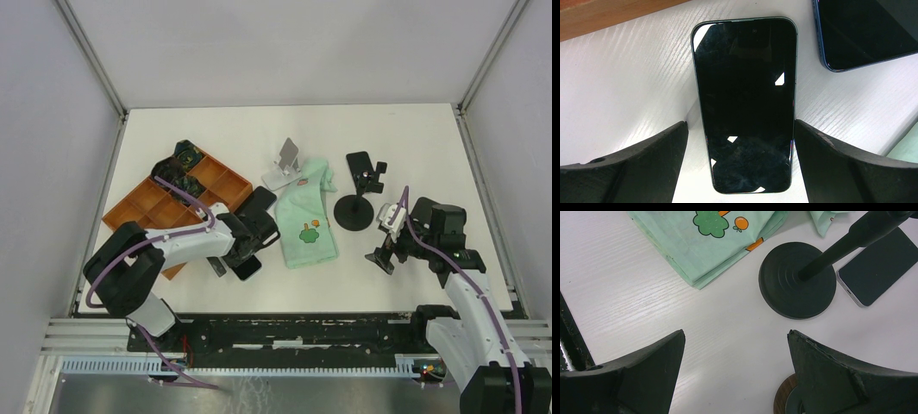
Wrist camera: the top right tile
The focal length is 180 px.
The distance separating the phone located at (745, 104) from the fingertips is 2.1 cm.
